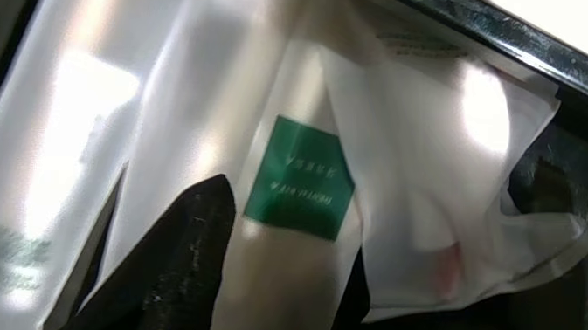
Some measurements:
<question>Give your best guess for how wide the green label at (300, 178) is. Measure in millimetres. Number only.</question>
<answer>25</answer>
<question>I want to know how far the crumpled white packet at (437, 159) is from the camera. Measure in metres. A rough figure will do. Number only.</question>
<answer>0.14</answer>
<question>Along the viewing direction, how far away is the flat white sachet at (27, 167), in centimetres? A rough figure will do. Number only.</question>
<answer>15</answer>
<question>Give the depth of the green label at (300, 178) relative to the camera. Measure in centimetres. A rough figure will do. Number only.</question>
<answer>15</answer>
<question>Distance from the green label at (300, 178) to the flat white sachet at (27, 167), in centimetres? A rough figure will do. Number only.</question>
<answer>7</answer>
